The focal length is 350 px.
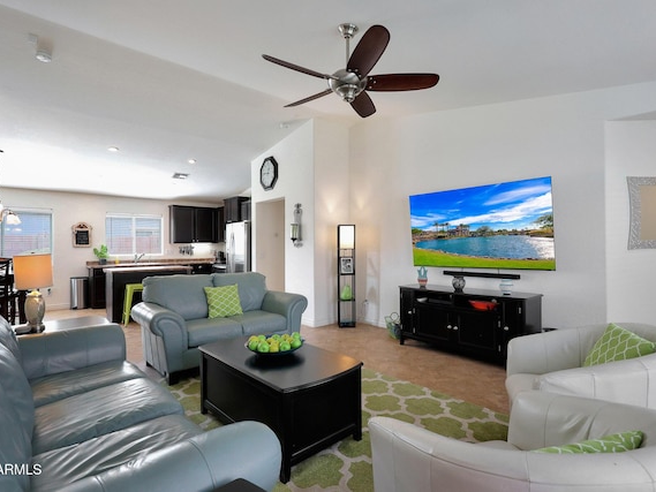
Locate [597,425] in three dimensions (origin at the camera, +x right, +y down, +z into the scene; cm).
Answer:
(85, 57, 112)

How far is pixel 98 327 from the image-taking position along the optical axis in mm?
2433

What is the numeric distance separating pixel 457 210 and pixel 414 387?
87.3 inches

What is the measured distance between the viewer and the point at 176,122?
4.79 m

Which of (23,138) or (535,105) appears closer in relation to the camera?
(535,105)

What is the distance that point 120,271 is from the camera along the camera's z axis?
18.0ft

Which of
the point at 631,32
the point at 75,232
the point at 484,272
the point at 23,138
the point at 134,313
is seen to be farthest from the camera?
the point at 75,232

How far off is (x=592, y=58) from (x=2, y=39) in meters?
4.84

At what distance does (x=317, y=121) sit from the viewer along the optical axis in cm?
516

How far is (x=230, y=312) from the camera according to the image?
3.73 meters

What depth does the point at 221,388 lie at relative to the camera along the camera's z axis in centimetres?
236

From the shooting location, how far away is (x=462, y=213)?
4190 millimetres

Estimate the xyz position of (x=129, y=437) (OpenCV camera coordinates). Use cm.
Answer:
(-78, 75, 139)

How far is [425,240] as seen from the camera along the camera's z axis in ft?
14.9

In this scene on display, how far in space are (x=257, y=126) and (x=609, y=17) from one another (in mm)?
4011

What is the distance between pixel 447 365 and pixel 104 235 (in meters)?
7.65

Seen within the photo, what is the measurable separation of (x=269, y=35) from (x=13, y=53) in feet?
7.67

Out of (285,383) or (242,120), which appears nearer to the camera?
(285,383)

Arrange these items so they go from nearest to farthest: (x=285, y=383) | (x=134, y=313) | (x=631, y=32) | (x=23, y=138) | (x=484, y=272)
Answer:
(x=285, y=383) < (x=631, y=32) < (x=134, y=313) < (x=484, y=272) < (x=23, y=138)

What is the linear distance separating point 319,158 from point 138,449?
4.42m

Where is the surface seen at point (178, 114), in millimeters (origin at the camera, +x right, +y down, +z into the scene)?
(-1929, -1691, 4564)

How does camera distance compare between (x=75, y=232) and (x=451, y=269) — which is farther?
(x=75, y=232)

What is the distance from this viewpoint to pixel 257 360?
7.44 feet
